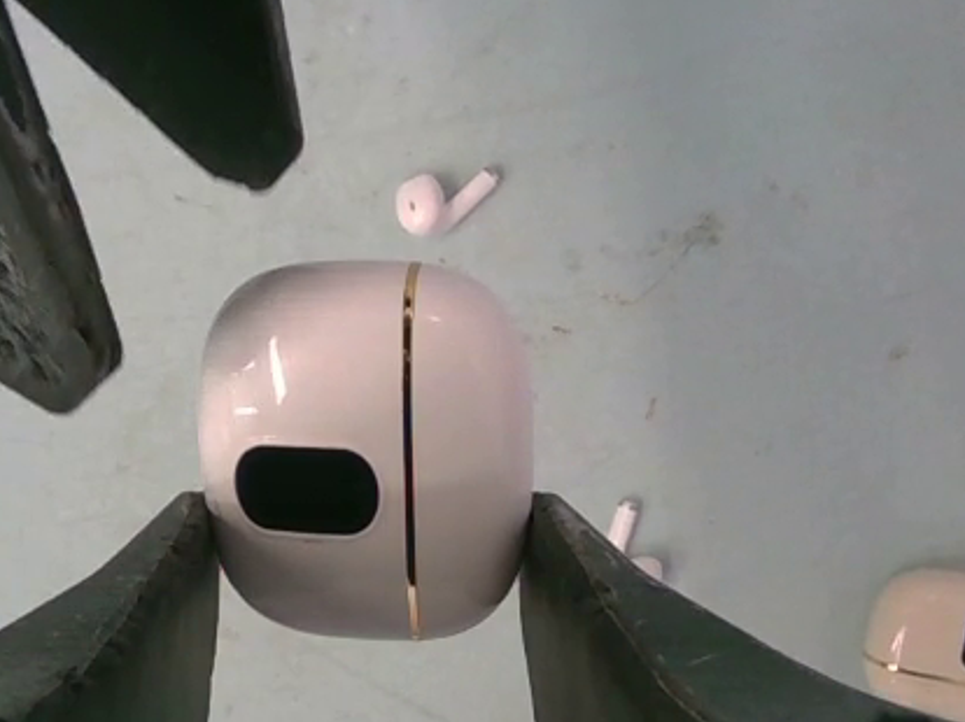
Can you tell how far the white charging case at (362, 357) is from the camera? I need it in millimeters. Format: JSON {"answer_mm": 123}
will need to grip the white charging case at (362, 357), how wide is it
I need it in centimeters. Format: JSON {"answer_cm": 4.2}
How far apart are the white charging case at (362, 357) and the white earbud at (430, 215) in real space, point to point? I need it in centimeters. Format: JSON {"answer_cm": 17.9}
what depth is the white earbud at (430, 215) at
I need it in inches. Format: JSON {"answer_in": 11.6}
